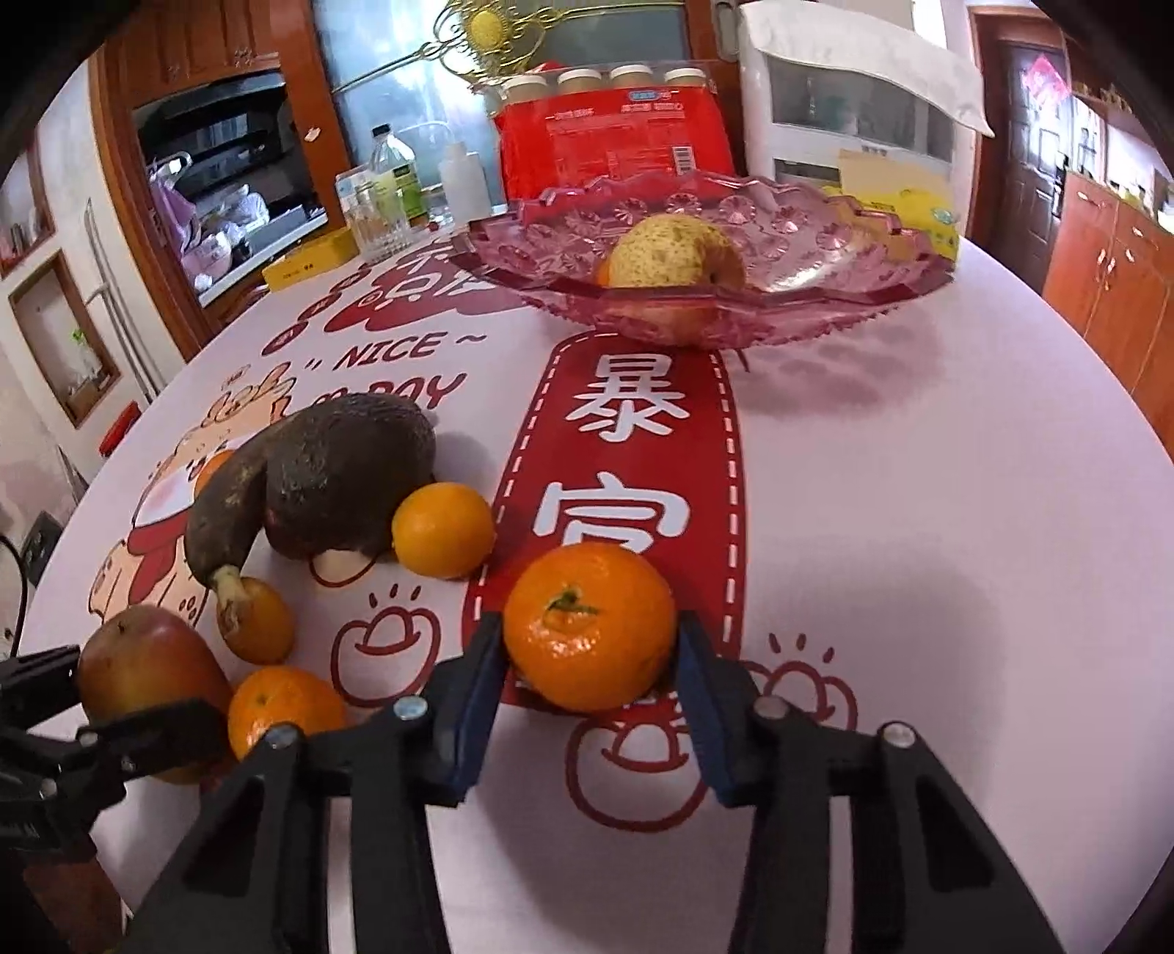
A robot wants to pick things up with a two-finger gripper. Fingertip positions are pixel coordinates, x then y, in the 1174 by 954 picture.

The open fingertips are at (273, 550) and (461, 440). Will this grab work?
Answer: Yes

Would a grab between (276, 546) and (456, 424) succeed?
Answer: Yes

